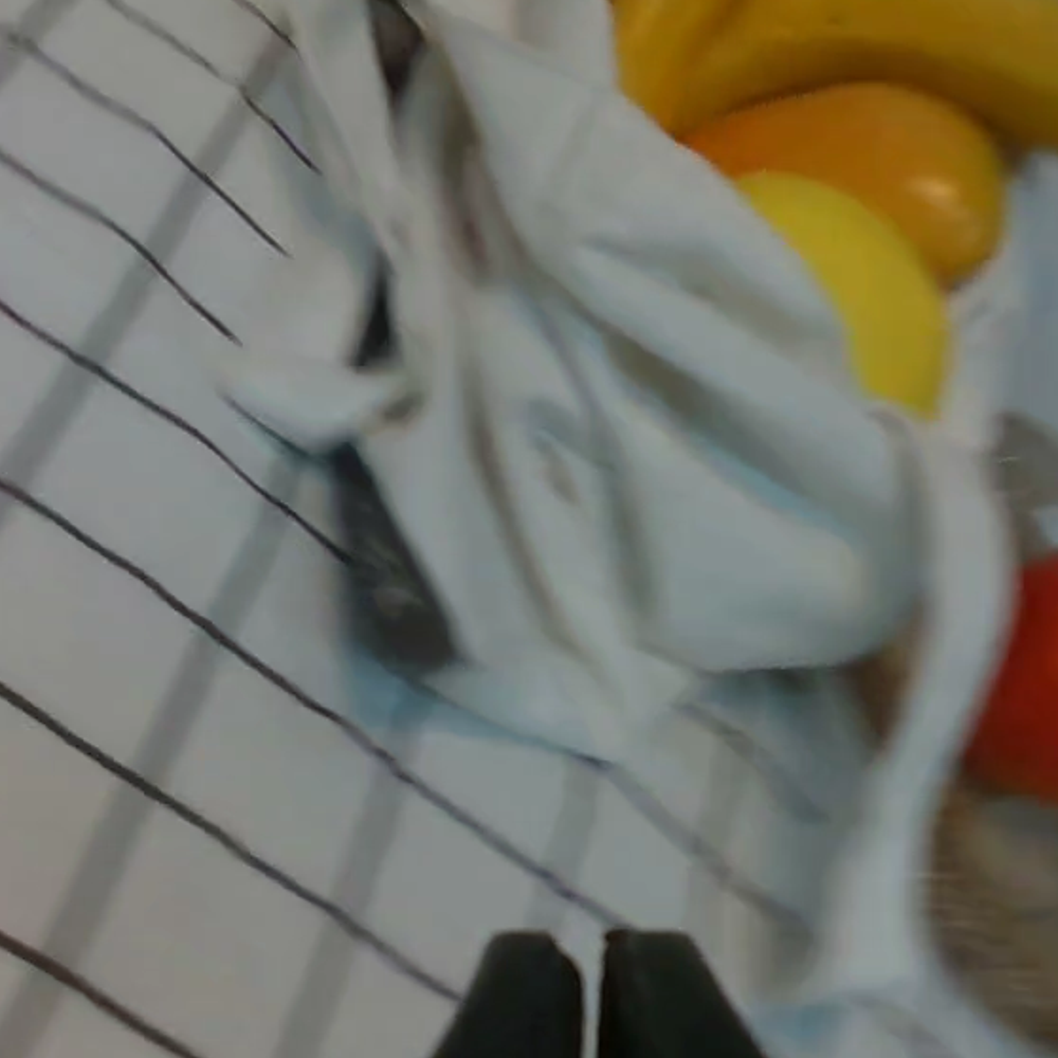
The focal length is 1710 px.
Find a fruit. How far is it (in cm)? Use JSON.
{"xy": [878, 287], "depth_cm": 39.7}
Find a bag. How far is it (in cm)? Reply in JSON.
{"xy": [630, 437], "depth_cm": 37.5}
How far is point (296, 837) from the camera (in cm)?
31.0
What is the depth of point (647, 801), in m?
0.407
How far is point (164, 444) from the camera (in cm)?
32.6
